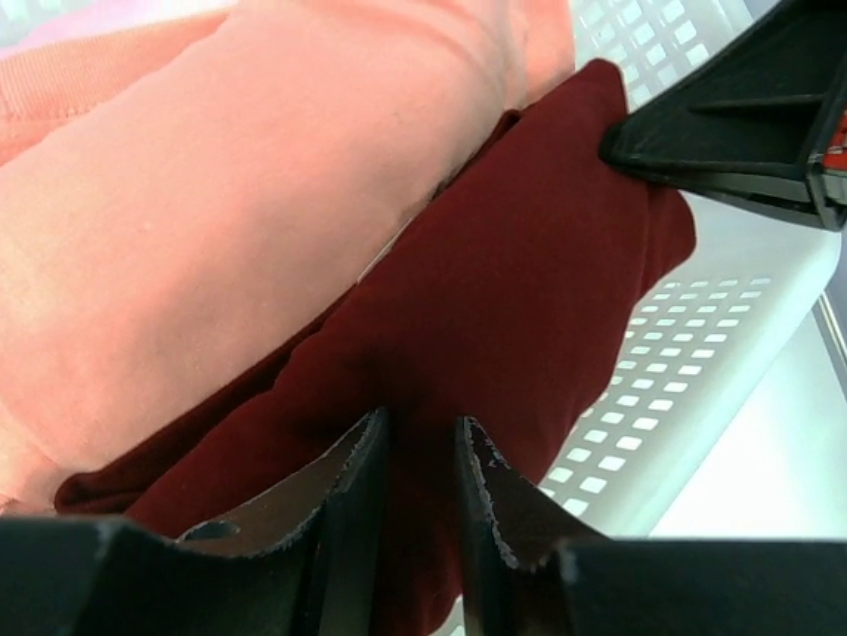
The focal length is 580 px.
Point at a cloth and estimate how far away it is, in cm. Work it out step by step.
Position in the image: (186, 222)
Edges: (148, 75), (317, 315)
Apparent size = sqrt((317 - 148)^2 + (315 - 75)^2) = 294 px
Actual size: about 7.4 cm
Depth = focal length * actual size / apparent size = 580 * 7.4 / 294 = 14.6 cm
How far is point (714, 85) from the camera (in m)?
0.193
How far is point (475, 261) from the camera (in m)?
0.159
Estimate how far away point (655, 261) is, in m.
0.209
